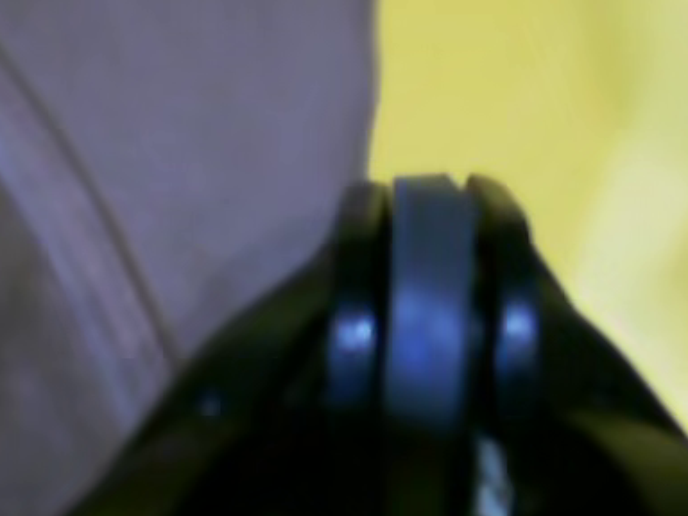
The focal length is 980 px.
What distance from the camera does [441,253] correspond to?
0.332 feet

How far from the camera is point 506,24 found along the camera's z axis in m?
0.210

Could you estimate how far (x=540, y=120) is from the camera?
205mm

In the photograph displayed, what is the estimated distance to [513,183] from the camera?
198mm

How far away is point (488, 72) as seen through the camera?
205 millimetres

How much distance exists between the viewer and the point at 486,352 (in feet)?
0.327

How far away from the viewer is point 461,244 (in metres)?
0.102

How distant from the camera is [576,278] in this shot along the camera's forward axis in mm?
194
